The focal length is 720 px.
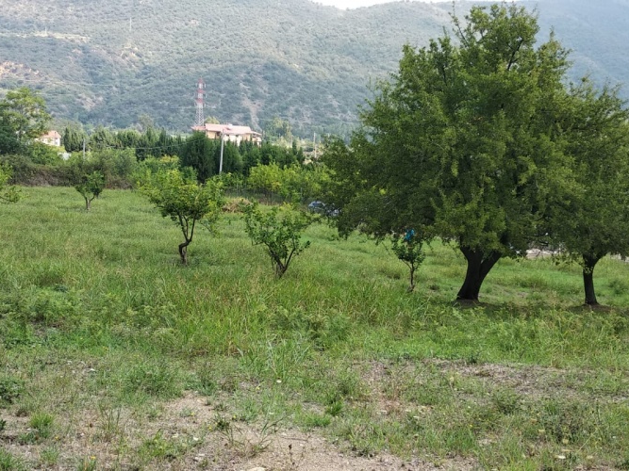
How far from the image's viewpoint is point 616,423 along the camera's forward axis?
5474mm

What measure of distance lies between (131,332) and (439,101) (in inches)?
333

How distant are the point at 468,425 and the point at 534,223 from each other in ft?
28.7

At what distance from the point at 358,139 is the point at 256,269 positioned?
3.70 meters

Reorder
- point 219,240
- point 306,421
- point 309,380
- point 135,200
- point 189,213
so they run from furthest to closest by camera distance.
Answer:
point 135,200 → point 219,240 → point 189,213 → point 309,380 → point 306,421

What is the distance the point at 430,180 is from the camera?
13.9 m

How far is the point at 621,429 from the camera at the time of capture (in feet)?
17.6

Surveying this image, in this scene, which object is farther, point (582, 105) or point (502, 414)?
point (582, 105)

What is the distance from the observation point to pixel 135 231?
23.2 m

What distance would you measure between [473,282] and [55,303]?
9247mm

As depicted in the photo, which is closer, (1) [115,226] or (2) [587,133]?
(2) [587,133]

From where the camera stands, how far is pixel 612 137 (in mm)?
14595

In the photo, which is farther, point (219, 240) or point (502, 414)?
point (219, 240)

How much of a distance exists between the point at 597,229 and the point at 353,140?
555 centimetres

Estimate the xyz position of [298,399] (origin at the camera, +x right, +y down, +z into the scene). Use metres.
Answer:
(-0.13, 1.38, 6.08)

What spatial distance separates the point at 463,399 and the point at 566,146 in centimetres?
955

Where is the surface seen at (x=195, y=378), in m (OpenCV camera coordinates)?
(-1.05, 1.27, 6.48)

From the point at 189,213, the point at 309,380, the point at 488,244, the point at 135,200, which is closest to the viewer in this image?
the point at 309,380

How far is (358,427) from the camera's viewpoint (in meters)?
5.26

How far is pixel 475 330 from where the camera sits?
1043 cm

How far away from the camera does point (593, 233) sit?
1380 cm

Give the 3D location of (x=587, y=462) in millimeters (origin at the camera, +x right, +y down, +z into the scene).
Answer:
(1820, 1516, 4726)

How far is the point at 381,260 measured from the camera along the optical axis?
851 inches
